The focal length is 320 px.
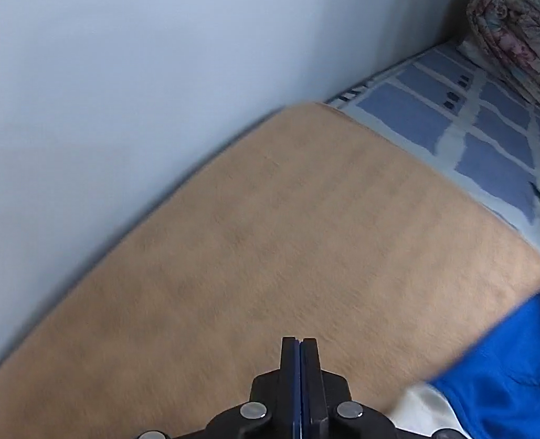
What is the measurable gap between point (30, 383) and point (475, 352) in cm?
28.6

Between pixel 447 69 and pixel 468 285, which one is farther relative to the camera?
pixel 447 69

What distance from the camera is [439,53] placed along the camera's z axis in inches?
22.05

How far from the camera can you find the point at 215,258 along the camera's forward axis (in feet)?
0.670

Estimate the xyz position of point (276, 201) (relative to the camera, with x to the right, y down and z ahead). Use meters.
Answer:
(0.005, -0.013, 0.235)

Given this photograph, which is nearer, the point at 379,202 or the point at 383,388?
the point at 383,388

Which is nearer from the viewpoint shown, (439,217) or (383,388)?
(383,388)

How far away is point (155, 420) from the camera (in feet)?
0.470

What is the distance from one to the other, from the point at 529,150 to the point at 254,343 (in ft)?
1.675

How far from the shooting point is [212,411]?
0.151 meters

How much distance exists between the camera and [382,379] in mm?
170

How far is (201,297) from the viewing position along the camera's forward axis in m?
0.188

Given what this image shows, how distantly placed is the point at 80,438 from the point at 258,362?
0.118 metres

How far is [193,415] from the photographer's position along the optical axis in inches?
5.83

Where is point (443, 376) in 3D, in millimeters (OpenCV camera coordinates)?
(107, 95, 163)

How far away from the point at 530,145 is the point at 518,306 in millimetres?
362

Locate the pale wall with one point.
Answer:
(133,54)

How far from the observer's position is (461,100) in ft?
1.425
